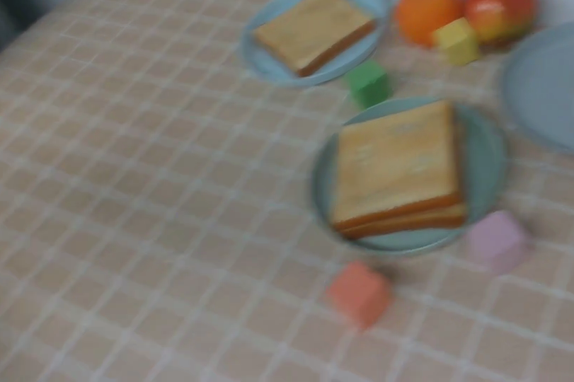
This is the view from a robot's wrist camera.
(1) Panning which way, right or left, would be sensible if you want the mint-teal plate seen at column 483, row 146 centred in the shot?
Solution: Right
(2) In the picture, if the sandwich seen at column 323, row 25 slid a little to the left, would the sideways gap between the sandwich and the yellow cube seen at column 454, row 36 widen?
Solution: Yes
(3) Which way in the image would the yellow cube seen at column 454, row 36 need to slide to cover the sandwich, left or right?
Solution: Left
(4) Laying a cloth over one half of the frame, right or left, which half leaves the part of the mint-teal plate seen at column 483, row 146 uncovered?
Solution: Left
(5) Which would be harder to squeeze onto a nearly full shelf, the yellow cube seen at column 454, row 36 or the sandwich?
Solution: The sandwich
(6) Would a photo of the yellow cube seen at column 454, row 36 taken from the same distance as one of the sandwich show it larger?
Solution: No
